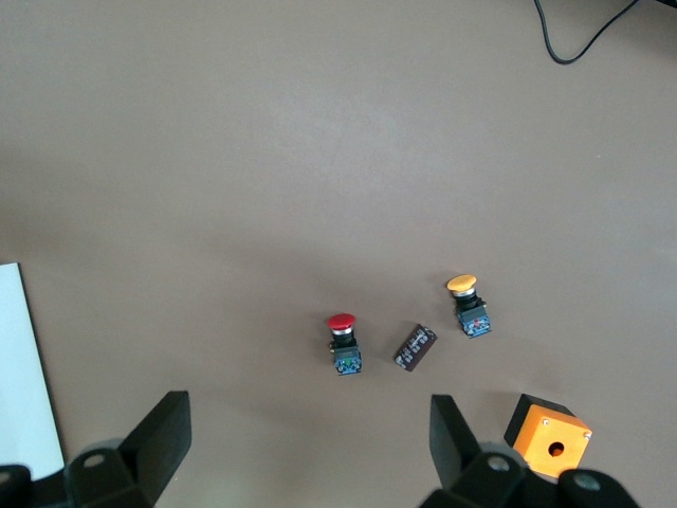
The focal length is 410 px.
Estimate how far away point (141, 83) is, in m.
0.531
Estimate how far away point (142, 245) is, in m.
0.564
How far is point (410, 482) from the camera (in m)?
0.608
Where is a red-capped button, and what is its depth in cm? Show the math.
Location: (342, 322)
Edges: (327, 325), (354, 318)
Size in the image = √((354 − 327)² + (325 − 318)²) = 28 px
Real size ≈ 3.7 cm
Depth = focal length × real size / size in the image = 410 × 3.7 / 28 = 54.2 cm
